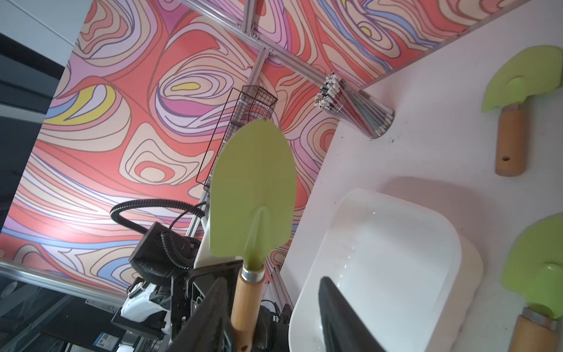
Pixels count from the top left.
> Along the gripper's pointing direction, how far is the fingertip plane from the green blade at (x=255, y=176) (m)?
Approximately 0.064 m.
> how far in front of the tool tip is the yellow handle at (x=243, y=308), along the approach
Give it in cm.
Approximately 2.9 cm.
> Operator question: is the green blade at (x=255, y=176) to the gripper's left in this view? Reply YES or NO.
YES.
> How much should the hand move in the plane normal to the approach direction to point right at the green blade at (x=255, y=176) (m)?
Left by 0.013 m, up by 0.024 m.
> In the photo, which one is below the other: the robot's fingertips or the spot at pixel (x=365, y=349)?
The spot at pixel (x=365, y=349).
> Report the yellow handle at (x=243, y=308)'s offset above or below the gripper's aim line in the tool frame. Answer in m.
Down by 0.063 m.
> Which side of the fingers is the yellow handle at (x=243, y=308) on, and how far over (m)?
Left by 0.022 m.
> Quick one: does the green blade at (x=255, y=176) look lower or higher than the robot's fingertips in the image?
Higher.
